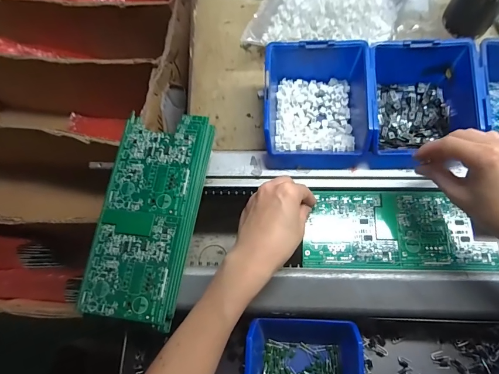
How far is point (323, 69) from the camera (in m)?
0.361
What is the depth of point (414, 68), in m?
0.357
